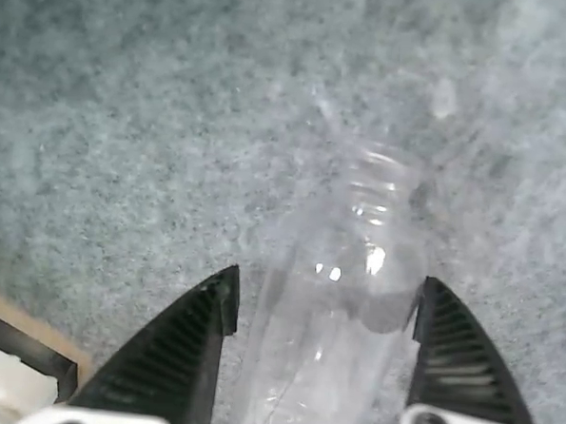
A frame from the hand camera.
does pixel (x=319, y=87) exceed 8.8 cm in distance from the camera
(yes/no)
yes

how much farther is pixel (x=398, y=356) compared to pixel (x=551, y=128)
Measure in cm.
3.9

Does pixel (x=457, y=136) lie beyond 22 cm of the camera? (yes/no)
no

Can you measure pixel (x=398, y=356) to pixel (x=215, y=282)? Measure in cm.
8.2

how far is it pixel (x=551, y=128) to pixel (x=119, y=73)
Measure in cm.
12.1

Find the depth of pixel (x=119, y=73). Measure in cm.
11.7

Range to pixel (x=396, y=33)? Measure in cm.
11.1

